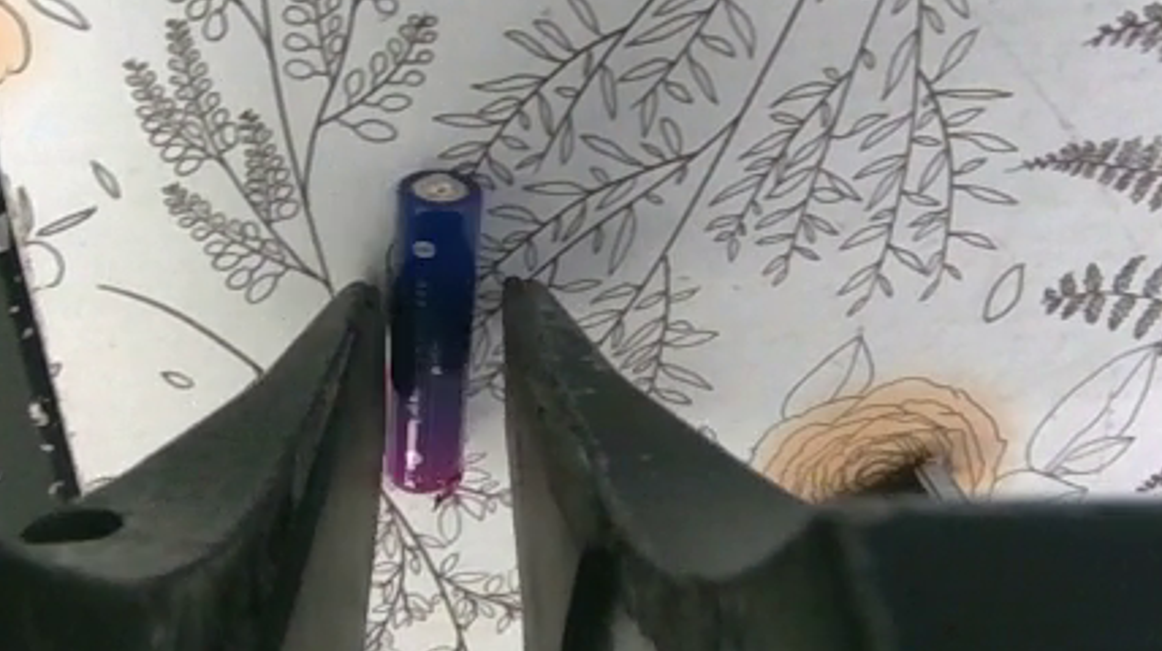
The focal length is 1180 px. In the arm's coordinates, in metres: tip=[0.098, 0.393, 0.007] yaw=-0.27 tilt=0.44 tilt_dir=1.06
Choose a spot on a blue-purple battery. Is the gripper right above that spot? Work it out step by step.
Blue-purple battery: pixel (433, 267)
Where the gripper would land: (441, 303)
Offset right in the picture: about -0.001 m
Offset up in the picture: about 0.008 m
Picture right, in the arm's axes = (cos(yaw), sin(yaw)) = (cos(-0.27), sin(-0.27)) = (0.964, -0.267)
Picture up, in the arm's axes = (-sin(yaw), cos(yaw)) = (0.267, 0.964)
Move = offset right * picture right + offset up * picture up = -0.001 * (0.964, -0.267) + 0.008 * (0.267, 0.964) = (0.001, 0.008) m
New position = tip + move = (0.098, 0.393) + (0.001, 0.008) = (0.099, 0.401) m
Distance to move = sqrt(0.001^2 + 0.008^2) = 0.008 m
Lined up (within 0.02 m)? 0.008 < 0.02, so yes
